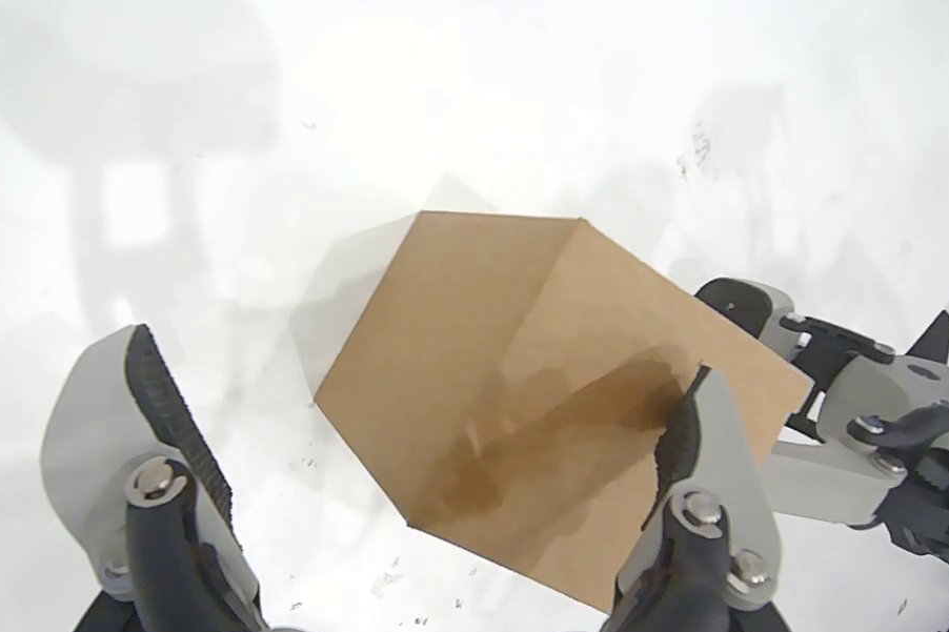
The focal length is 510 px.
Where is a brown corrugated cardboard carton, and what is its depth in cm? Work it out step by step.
Location: (506, 384)
Edges: (449, 540), (643, 263)
Size in the image = √((643 - 449)² + (540 - 263)²) = 338 px
Actual size ≈ 8.0 cm
Depth = focal length × actual size / size in the image = 510 × 8.0 / 338 = 12.1 cm
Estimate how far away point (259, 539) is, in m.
0.187
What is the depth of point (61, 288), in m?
0.137
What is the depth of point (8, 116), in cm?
12.1
